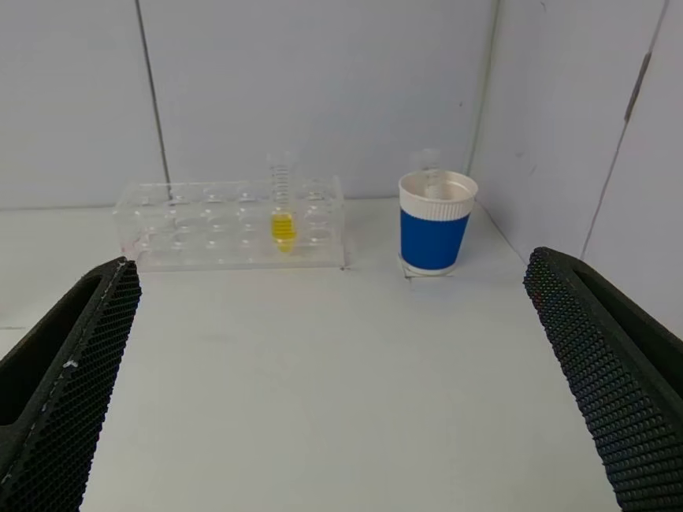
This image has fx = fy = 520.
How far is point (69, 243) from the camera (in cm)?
61.3
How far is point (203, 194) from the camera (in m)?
0.685
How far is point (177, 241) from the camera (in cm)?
55.1
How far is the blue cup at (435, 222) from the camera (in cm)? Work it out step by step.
Actual size ≈ 6.4 cm
Endpoints: (400, 224), (467, 222)
Apparent size = sqrt((467 - 400)^2 + (224 - 222)^2) = 67 px
Distance from the camera = focal length * actual size / apparent size = 520 * 6.4 / 67 = 49.7 cm
